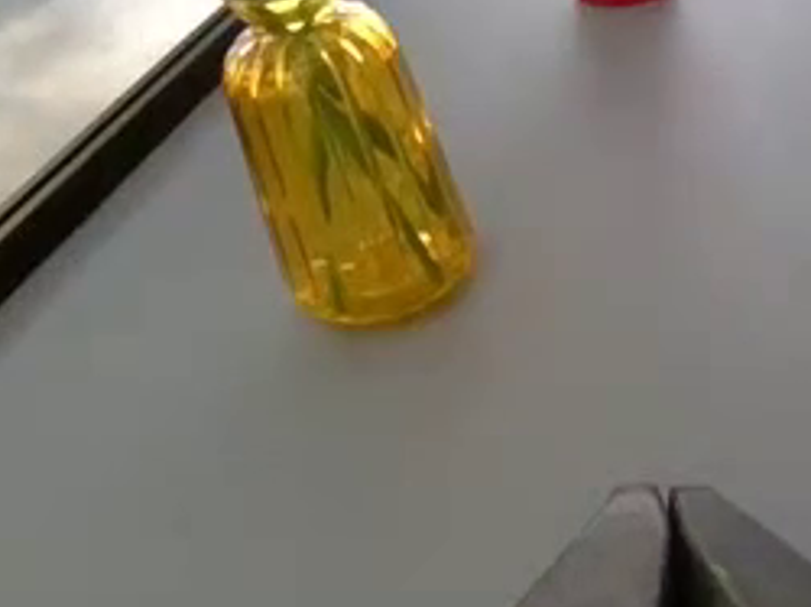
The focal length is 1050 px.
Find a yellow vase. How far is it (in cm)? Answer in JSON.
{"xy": [364, 212], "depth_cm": 32.8}
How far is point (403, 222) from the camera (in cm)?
33.5
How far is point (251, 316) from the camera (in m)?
0.366
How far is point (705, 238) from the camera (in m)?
0.355
